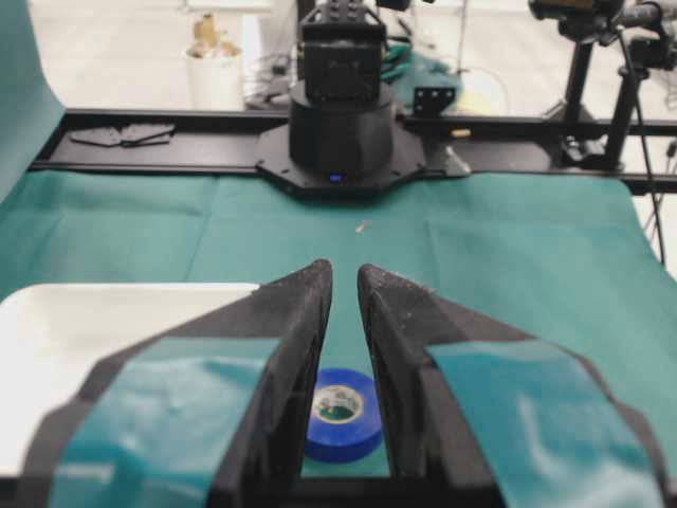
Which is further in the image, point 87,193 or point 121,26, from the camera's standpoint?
point 121,26

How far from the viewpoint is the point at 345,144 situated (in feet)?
2.556

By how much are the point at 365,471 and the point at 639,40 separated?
617 mm

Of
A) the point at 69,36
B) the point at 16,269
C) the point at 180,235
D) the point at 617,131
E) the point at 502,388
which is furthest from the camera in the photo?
the point at 69,36

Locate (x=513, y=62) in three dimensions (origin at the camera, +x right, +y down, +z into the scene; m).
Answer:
(0.986, -0.991, 3.575)

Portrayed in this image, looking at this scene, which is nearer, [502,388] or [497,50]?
[502,388]

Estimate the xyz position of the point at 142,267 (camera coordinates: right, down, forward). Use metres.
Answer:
(-0.182, 0.017, 0.662)

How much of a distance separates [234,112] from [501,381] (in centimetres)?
91.9

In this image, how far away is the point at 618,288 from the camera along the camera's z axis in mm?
646

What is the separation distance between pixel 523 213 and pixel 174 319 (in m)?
0.418

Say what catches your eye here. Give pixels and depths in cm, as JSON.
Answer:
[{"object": "blue roll", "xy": [341, 412], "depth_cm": 50.3}]

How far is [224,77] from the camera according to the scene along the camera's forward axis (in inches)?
97.02

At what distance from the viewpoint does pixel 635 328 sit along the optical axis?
595mm

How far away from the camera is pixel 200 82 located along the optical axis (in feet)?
8.084

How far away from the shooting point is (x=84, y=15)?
13.041 feet

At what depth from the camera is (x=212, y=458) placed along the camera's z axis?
0.081m

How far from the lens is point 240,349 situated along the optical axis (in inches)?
3.99

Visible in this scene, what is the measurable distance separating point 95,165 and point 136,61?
2.626 metres
